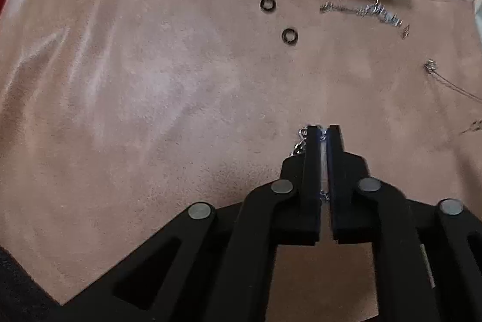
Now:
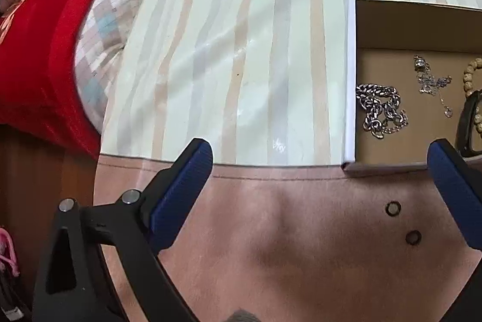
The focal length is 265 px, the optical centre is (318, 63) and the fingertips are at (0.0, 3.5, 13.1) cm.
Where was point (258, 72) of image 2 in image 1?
out of view
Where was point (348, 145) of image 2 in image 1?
out of view
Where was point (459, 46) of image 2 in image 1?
out of view
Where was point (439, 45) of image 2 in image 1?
out of view
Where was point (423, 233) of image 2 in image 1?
[300, 33]
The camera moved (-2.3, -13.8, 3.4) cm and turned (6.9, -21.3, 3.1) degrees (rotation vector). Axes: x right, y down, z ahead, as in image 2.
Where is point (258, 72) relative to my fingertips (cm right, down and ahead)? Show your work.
Match in image 1: out of view, so can't triangulate
Depth ≈ 24.3 cm
Right of the camera = (x − centre x) × depth / focal length = (258 − 318) × 24.3 / 265 = -5.5 cm
Down from the camera = (y − centre y) × depth / focal length = (72 − 63) × 24.3 / 265 = 0.8 cm
From the fingertips = (right, down, depth) − fingertips = (-5.5, 0.8, 24.3) − (0.0, 3.5, 13.1) = (-5.5, -2.7, 11.2) cm
Is that point where the fingertips would close? no
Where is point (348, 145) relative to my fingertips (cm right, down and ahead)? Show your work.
Match in image 1: out of view, so can't triangulate
Depth ≈ 14.5 cm
Right of the camera ≈ 1.7 cm
Down from the camera ≈ 4.7 cm
From the fingertips = (right, down, depth) − fingertips = (1.7, 4.7, 14.5) − (0.0, 3.5, 13.1) = (1.7, 1.2, 1.4) cm
Is that point where the fingertips would close? maybe
